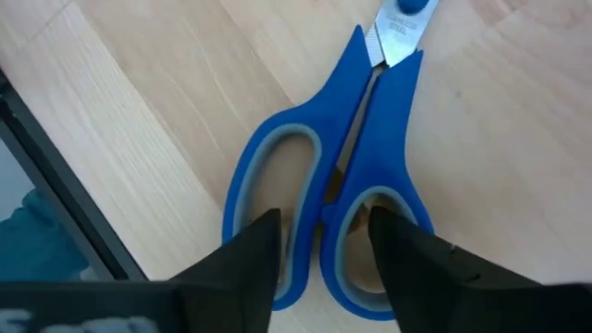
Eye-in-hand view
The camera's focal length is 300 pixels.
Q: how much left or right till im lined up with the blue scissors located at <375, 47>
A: right by 11 millimetres
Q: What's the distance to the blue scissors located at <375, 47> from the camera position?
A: 81 millimetres
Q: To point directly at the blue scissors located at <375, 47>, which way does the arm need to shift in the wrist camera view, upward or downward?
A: up
